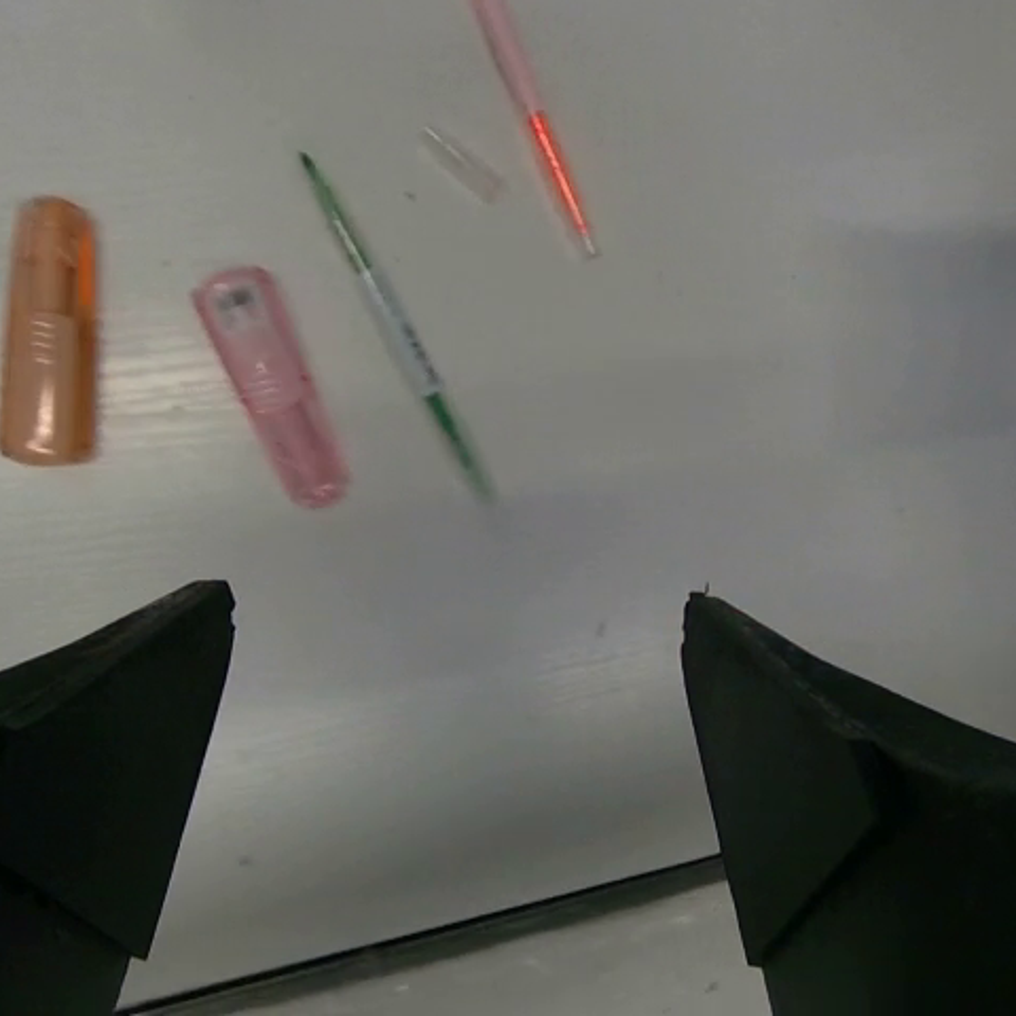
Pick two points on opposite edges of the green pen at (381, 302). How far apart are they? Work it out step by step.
Physical size ≈ 13.7 cm
Edges: (303, 152), (485, 499)
Size in pixels = √((485 - 303)² + (499 - 152)²) = 392 px
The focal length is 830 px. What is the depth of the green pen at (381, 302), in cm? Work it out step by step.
Depth = focal length × physical size / size in pixels = 830 × 13.7 / 392 = 29.0 cm
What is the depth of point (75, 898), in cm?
9.5
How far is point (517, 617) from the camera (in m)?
0.323
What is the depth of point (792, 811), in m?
0.094
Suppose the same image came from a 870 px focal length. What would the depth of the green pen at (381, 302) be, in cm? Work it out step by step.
Depth = focal length × physical size / size in pixels = 870 × 13.7 / 392 = 30.4 cm
